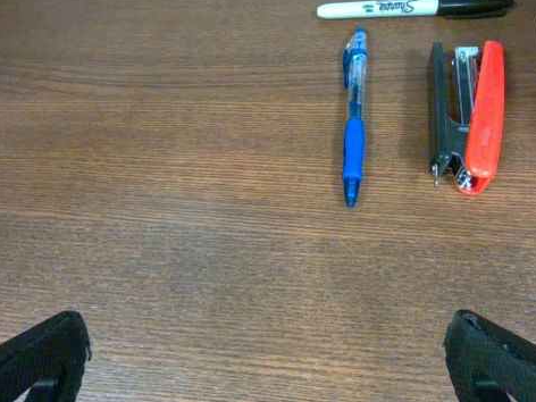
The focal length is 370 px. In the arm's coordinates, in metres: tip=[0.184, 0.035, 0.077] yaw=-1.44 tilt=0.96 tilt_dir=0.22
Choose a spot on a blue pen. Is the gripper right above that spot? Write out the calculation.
Blue pen: at (354, 53)
Spot straight below the gripper: (292, 360)
Gap right in the image ≈ 0.046 m
Gap up in the image ≈ 0.192 m
Image right, in the arm's axes = (cos(yaw), sin(yaw)) = (cos(-1.44), sin(-1.44)) = (0.130, -0.991)
Image up, in the arm's axes = (-sin(yaw), cos(yaw)) = (0.991, 0.130)
Move = gap right × image right + gap up × image up = 0.046 × (0.130, -0.991) + 0.192 × (0.991, 0.130) = (0.196, -0.021) m
Target = tip + move = (0.184, 0.035) + (0.196, -0.021) = (0.380, 0.014) m
Length of the move = √(0.196² + (-0.021)²) = 0.197 m
Lined up (within 0.02 m)? 0.197 ≥ 0.02, so no
